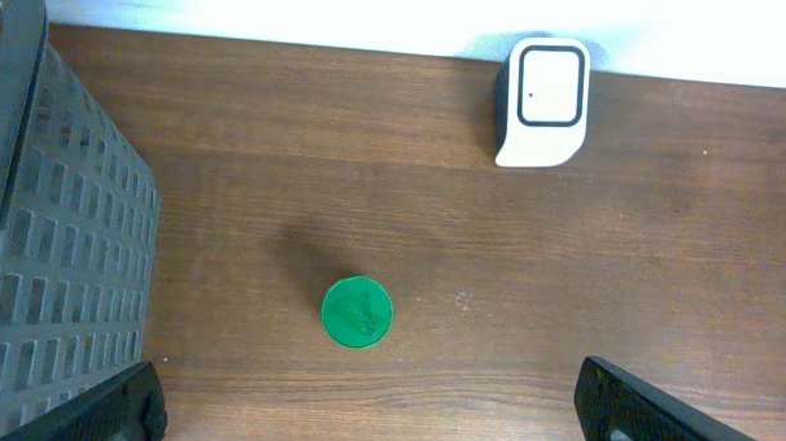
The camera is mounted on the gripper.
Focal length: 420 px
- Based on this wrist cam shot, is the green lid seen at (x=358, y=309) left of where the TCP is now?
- Yes
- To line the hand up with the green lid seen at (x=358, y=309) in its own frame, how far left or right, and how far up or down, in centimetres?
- Left by 1.3 centimetres, down by 15.8 centimetres
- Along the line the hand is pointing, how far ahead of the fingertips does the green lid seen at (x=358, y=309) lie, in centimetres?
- Around 24.4 centimetres
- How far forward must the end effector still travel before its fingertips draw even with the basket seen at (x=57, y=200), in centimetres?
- Around 16.6 centimetres
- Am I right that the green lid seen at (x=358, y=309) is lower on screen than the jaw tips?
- No
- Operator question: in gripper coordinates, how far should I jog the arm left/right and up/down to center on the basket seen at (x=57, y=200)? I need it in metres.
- Left by 0.192 metres, down by 0.021 metres
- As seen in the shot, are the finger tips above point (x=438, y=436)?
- Yes
